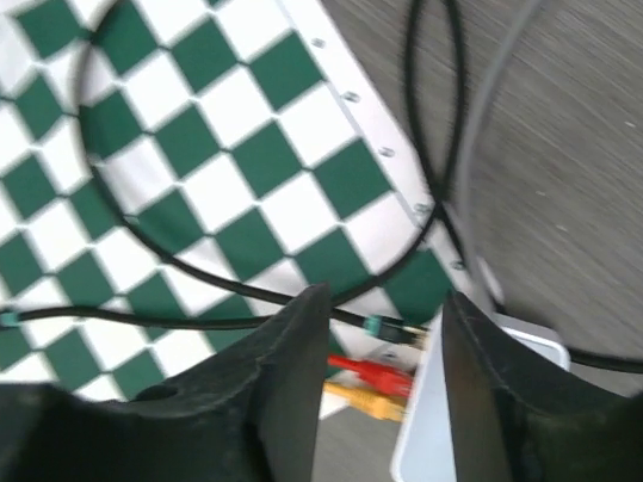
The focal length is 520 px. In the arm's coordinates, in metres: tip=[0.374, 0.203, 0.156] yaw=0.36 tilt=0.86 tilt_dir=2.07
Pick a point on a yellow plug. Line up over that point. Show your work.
Yellow plug: at (385, 408)
Going straight down, the gripper lands at: (423, 263)
Gap right in the picture ≈ -0.020 m
Gap up in the picture ≈ -0.080 m
Picture right, in the arm's axes = (cos(yaw), sin(yaw)) = (cos(0.36), sin(0.36)) = (0.936, 0.352)
Picture up, in the arm's axes = (-sin(yaw), cos(yaw)) = (-0.352, 0.936)
Move = gap right × picture right + gap up × picture up = -0.020 × (0.936, 0.352) + (-0.080) × (-0.352, 0.936) = (0.009, -0.082) m
Goal = tip + move = (0.374, 0.203) + (0.009, -0.082) = (0.383, 0.121) m
Distance to move = √(0.009² + (-0.082)²) = 0.082 m
Already lined up (within 0.02 m)? 0.082 ≥ 0.02, so no
